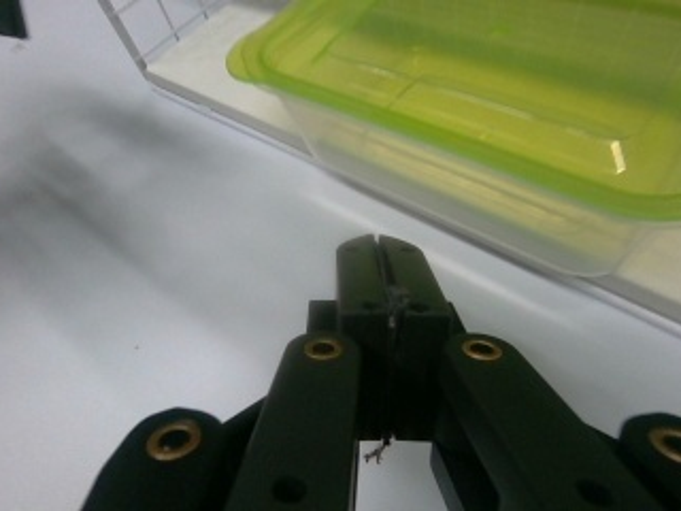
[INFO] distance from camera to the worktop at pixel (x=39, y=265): 21 cm
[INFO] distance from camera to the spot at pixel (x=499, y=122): 19 cm
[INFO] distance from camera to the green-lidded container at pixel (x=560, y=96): 19 cm
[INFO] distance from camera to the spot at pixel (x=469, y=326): 16 cm
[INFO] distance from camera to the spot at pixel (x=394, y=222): 19 cm
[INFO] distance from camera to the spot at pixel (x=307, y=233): 19 cm
